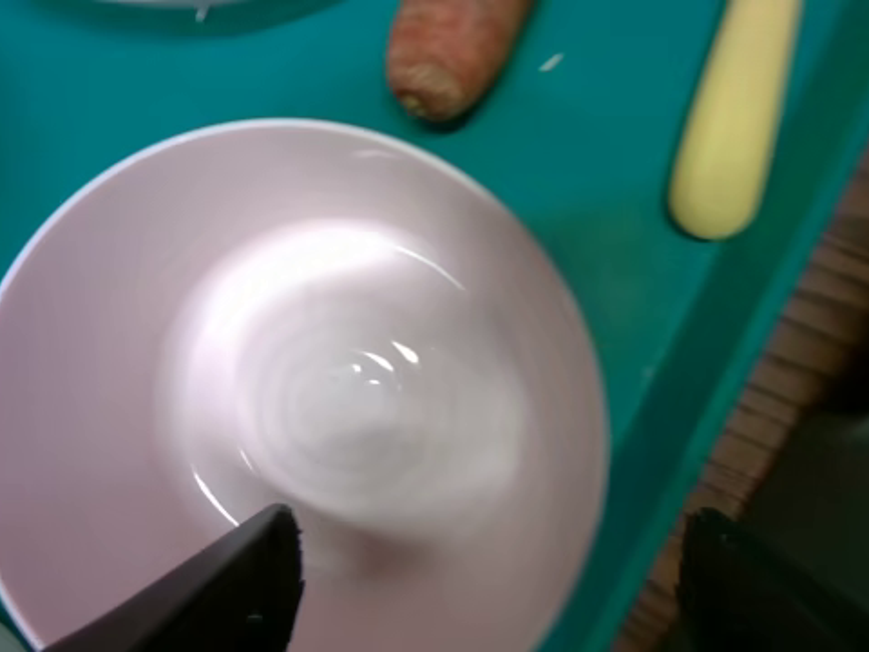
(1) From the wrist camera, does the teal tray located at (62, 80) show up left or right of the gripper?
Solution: left
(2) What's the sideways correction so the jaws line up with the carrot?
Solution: 0.8 cm left
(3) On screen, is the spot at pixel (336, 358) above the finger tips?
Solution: yes
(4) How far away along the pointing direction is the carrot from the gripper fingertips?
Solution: 7.0 cm
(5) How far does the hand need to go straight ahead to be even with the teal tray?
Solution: 9.7 cm
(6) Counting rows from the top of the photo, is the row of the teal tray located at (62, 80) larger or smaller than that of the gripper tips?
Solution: smaller
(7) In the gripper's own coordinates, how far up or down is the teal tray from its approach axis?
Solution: 6.5 cm up
